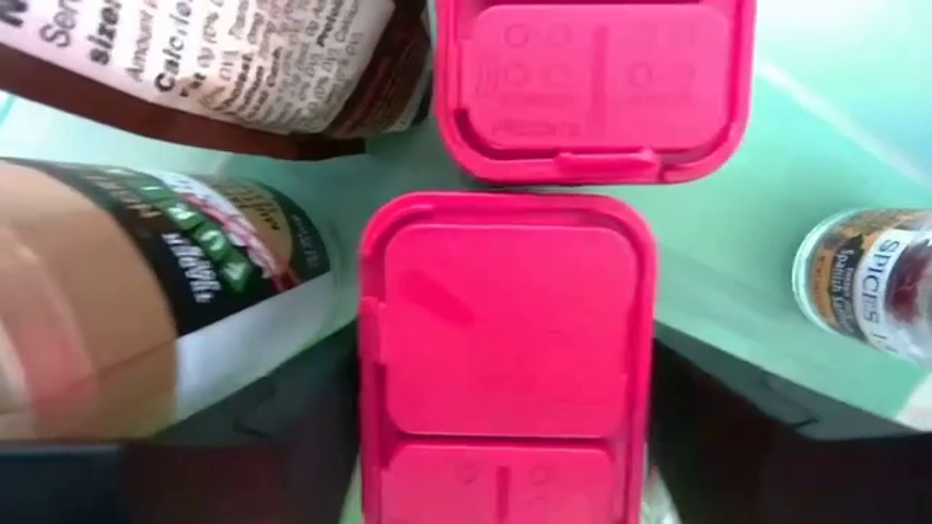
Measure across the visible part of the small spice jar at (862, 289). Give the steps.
Real size ≈ 3.9 cm
Edges: (862, 210), (862, 341)
Size in pixels = 341 - 210 = 131 px
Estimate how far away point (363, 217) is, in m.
0.152
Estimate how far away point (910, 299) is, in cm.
11.5
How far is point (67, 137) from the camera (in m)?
0.153
